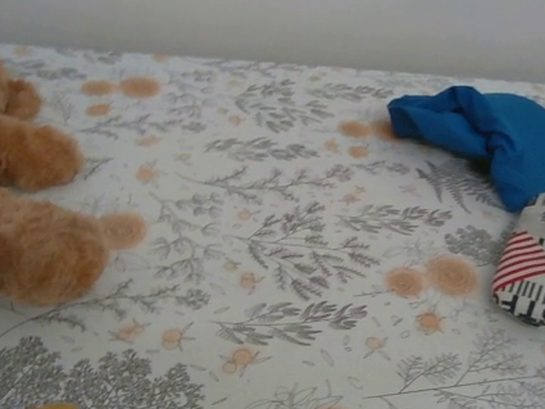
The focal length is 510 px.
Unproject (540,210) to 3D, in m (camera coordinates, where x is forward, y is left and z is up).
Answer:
(0.421, -0.233, -0.005)

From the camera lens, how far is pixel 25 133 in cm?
40.6

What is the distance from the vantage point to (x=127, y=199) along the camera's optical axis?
0.421 metres

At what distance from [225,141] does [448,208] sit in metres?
0.217

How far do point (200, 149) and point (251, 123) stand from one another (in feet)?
0.217

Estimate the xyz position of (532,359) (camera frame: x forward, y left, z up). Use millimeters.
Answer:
(340, -187, -111)

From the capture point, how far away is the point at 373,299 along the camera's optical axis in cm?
36.8

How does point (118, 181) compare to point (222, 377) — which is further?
point (118, 181)

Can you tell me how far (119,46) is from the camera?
62.9 centimetres

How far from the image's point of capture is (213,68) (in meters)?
0.584

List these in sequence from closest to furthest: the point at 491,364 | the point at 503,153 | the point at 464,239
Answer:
the point at 491,364, the point at 464,239, the point at 503,153

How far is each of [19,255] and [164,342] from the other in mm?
101

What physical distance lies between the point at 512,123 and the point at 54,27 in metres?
0.514

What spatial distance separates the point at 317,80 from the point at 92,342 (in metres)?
0.390

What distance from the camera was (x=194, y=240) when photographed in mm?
395

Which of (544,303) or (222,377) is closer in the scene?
(222,377)

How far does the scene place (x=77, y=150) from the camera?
1.391 ft

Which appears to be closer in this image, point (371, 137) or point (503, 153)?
point (503, 153)

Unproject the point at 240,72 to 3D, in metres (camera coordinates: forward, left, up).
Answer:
(0.584, 0.035, 0.148)

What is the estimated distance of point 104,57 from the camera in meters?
0.576

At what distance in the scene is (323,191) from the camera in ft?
1.480

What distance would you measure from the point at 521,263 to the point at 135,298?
11.33 inches

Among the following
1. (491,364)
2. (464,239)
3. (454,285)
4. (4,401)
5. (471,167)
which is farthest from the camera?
(471,167)
